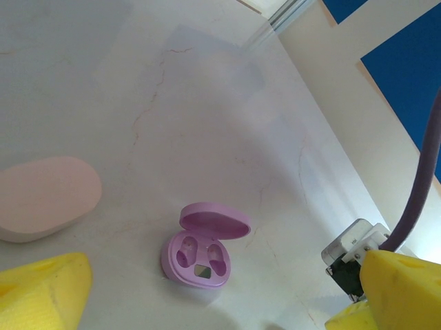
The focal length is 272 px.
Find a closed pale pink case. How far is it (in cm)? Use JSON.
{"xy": [45, 197], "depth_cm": 14.5}
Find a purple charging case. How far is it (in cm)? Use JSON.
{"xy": [202, 249], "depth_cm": 21.0}
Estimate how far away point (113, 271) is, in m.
0.17
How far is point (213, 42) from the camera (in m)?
0.44
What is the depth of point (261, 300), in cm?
25.1
